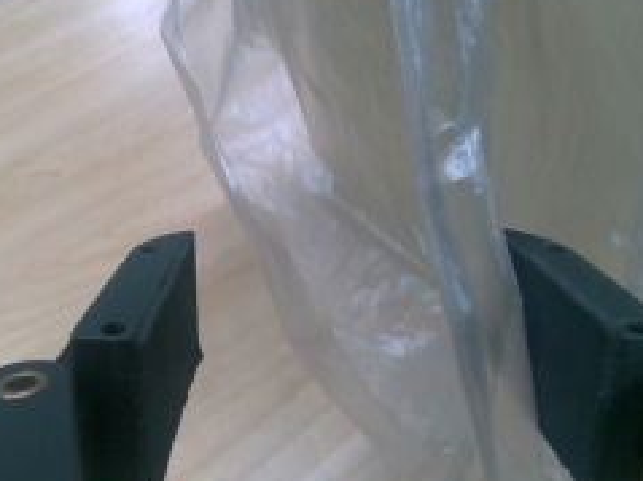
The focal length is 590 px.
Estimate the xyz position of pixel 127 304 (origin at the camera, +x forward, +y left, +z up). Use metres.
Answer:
(0.077, 0.026, -0.009)

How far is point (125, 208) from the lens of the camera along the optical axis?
23.8 cm

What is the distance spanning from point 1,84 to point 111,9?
84mm

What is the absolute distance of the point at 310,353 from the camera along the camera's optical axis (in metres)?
0.19

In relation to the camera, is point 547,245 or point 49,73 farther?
point 49,73

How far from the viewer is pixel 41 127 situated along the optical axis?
27.5cm

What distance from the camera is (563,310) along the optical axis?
0.275ft

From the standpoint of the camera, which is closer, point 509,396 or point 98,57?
point 509,396

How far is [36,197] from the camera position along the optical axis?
0.24m

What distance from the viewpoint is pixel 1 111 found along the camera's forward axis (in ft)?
0.93

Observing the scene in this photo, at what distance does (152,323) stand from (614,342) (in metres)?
0.06

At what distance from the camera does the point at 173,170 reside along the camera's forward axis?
25.1 cm

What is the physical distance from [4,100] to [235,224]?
0.16 m

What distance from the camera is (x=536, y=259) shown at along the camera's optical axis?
9.2 centimetres

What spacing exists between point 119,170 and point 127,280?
0.18m

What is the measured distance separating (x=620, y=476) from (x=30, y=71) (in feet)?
1.07

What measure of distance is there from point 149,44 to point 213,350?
0.20 metres

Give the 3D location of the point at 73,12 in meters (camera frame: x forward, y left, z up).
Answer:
(0.344, 0.150, 0.139)

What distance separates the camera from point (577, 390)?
0.08m

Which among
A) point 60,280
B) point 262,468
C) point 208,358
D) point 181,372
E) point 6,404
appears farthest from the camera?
point 60,280

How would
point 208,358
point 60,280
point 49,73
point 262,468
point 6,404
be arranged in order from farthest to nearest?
point 49,73 → point 60,280 → point 208,358 → point 262,468 → point 6,404

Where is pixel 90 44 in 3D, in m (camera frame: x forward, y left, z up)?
(0.320, 0.130, 0.110)

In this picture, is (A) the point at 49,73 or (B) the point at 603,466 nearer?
(B) the point at 603,466
